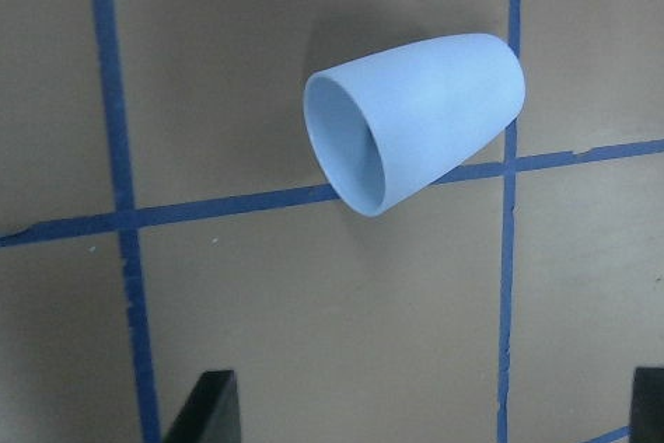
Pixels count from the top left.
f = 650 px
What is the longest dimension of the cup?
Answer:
121 millimeters
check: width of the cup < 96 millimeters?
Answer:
yes
